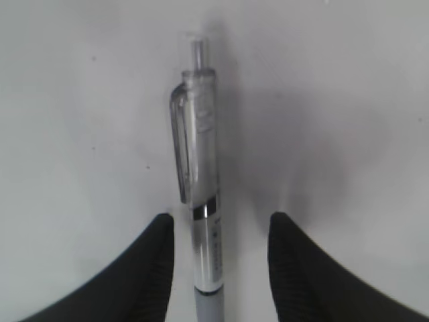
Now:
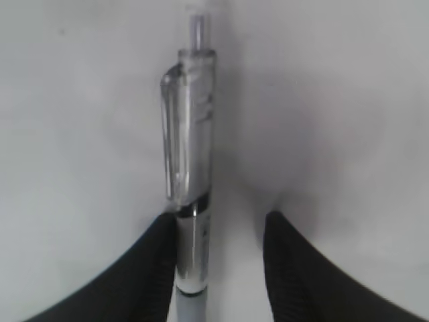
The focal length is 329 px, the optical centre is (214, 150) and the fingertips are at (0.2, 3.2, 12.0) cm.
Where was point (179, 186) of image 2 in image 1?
[190, 190]
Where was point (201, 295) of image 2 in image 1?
[218, 294]
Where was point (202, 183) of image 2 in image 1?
[210, 187]
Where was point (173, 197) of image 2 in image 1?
[185, 201]
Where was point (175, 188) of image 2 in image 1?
[186, 193]
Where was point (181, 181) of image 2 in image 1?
[191, 186]
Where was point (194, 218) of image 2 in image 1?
[205, 219]
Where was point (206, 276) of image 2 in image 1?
[221, 275]
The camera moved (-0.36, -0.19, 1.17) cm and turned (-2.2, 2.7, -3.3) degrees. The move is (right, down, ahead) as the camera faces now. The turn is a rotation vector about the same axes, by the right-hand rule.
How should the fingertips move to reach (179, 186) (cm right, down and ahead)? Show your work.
Same point in image 1: (190, 190)
Lens distortion: small, but there's too little parallax to triangulate reliably
Estimated depth ≈ 10.3 cm
Right of the camera = (x − centre x) × depth / focal length = (179 − 214) × 10.3 / 329 = -1.1 cm
Down from the camera = (y − centre y) × depth / focal length = (186 − 150) × 10.3 / 329 = 1.1 cm
From the fingertips = (right, down, depth) − fingertips = (-1.1, 1.1, 10.3) − (0.2, 3.2, 12.0) = (-1.3, -2.1, -1.7) cm
Between the fingers? no
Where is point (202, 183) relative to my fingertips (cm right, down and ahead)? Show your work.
Same point in image 1: (210, 187)
Lens distortion: small
Without the rotation = (210, 187) rotated by (2.2, -2.7, 3.3) degrees = (193, 174)
Disparity in x = 193 − 202 = -9 px, too small to triangulate
Estimated depth ≈ 10.3 cm
Right of the camera = (x − centre x) × depth / focal length = (202 − 214) × 10.3 / 329 = -0.4 cm
Down from the camera = (y − centre y) × depth / focal length = (183 − 150) × 10.3 / 329 = 1.0 cm
From the fingertips = (right, down, depth) − fingertips = (-0.4, 1.0, 10.3) − (0.2, 3.2, 12.0) = (-0.6, -2.2, -1.7) cm
Between the fingers? no
